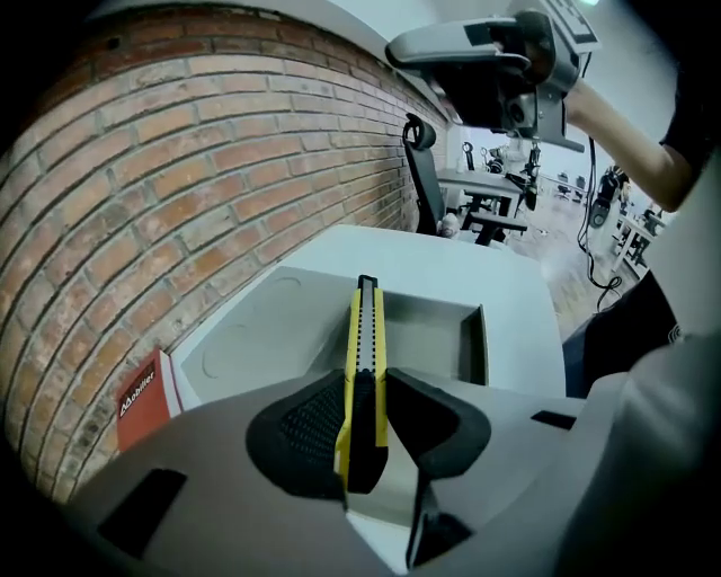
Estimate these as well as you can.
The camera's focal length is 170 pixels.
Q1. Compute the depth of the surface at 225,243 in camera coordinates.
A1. Roughly 29.5 cm from the viewpoint.

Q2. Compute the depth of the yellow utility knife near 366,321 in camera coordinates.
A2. Roughly 12.1 cm from the viewpoint.

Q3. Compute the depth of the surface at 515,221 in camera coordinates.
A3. Roughly 50.4 cm from the viewpoint.

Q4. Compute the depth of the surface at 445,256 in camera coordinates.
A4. Roughly 33.7 cm from the viewpoint.

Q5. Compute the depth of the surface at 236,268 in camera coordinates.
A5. Roughly 32.7 cm from the viewpoint.

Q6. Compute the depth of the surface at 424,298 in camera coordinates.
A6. Roughly 21.1 cm from the viewpoint.

